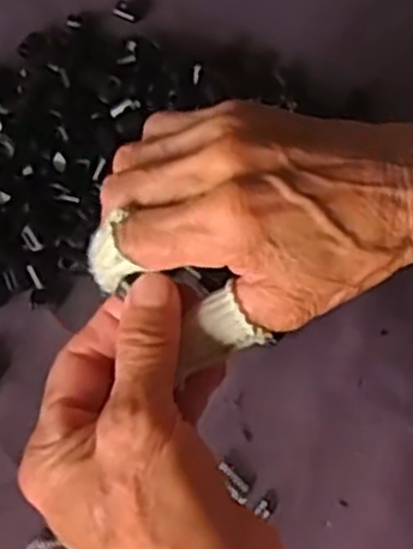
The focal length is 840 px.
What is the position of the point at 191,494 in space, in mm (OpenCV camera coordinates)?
(-4, 64, 251)

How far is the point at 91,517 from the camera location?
25.6cm

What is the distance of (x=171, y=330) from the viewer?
0.920 feet

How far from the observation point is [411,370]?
408 millimetres

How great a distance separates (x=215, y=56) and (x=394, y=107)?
0.348 ft

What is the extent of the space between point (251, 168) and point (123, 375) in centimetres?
7.8

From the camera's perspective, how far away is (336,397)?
40.1cm

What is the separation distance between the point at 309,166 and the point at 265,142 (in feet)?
0.054

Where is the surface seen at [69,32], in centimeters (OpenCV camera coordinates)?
(-7.9, -13.9, 47.3)

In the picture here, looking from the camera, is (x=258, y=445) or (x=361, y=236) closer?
(x=361, y=236)

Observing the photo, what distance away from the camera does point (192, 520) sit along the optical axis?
0.810 ft

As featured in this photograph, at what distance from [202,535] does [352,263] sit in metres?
0.098

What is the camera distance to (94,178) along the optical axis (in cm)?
41.6

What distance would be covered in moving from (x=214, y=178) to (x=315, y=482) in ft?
0.573

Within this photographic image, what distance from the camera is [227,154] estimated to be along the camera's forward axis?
0.883 feet

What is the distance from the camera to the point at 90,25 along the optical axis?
1.556 feet

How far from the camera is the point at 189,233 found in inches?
10.61

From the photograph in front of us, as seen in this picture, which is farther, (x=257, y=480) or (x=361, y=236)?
(x=257, y=480)

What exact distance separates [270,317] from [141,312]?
1.71 inches

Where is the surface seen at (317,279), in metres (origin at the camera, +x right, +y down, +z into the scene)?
(0.037, 0.002, 0.278)
